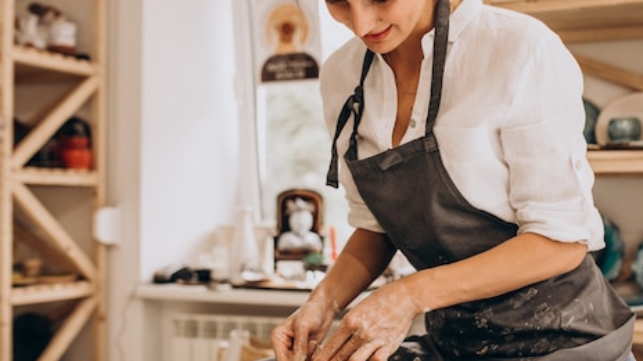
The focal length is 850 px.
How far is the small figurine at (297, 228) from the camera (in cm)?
330.3
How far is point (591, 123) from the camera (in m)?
2.73
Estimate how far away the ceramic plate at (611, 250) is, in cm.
269.1
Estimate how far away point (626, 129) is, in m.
2.48
